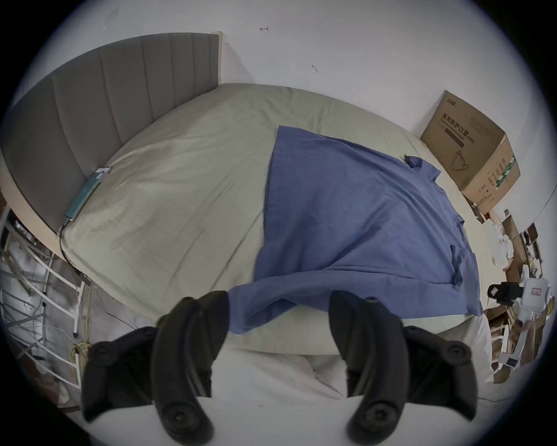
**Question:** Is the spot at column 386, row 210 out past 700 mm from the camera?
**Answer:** No.

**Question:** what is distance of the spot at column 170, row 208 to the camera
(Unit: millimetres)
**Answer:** Around 220 mm.

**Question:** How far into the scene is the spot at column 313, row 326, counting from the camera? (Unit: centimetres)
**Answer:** Around 16.4 cm.

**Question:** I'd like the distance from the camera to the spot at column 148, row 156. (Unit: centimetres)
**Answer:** Around 28.6 cm.

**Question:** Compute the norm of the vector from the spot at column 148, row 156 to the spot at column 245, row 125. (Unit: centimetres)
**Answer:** Around 26.4 cm.

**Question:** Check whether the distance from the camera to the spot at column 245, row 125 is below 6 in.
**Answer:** No.

